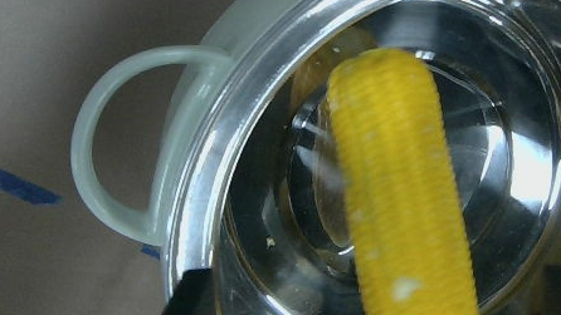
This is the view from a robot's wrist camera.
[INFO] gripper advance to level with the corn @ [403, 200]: 0.066 m.
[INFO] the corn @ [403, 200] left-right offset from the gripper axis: Right: 0.016 m.
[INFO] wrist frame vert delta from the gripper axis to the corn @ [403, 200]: Up: 0.002 m.
